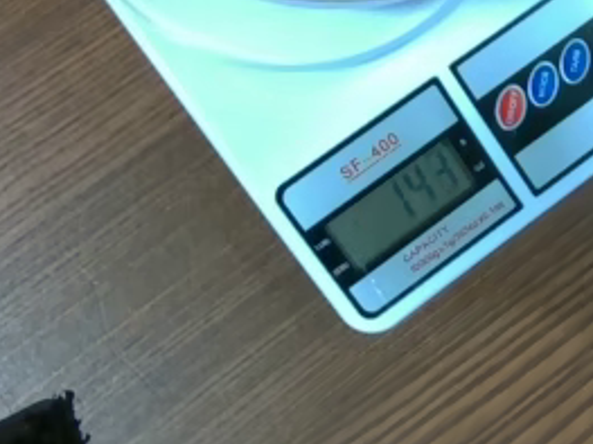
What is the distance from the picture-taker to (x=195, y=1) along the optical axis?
0.729 feet

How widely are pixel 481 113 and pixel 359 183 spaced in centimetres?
4.9

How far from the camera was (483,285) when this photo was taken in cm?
26.6

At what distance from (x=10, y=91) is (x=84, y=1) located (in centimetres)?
4.0

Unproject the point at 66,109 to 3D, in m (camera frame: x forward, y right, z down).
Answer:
(0.272, -0.078, -0.040)

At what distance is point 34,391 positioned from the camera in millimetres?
275

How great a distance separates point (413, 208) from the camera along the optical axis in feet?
0.817

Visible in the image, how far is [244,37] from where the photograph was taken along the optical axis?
22.5cm

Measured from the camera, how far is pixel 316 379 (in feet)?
0.885

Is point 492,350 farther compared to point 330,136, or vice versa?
point 492,350

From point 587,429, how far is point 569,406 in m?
0.011

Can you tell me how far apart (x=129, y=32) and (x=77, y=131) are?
1.54 inches

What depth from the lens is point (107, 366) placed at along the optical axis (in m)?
0.273

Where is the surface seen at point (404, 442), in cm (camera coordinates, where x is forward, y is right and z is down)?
(26.9, 4.0, 8.1)

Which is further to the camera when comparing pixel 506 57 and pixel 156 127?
pixel 156 127

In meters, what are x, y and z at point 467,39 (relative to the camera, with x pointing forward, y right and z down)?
(0.241, 0.058, -0.062)

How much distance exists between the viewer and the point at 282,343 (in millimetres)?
270

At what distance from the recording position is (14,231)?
0.274 metres

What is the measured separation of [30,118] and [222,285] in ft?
0.286

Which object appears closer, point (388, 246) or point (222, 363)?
point (388, 246)

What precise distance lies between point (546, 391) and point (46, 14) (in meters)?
0.225
